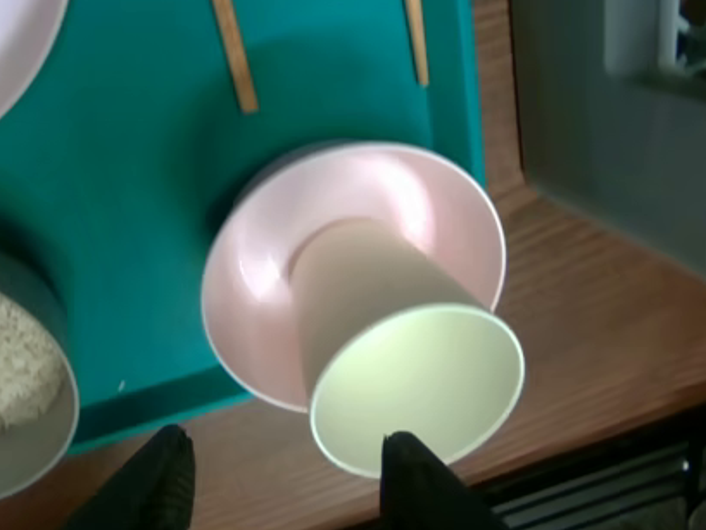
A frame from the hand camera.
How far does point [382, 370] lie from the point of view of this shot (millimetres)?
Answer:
218 millimetres.
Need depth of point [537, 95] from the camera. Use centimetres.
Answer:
23.3 centimetres.
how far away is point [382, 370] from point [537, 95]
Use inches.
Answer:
5.0 inches.
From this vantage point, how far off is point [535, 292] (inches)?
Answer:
12.1 inches.
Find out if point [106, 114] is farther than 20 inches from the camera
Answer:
No.
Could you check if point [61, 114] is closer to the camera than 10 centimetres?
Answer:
No.
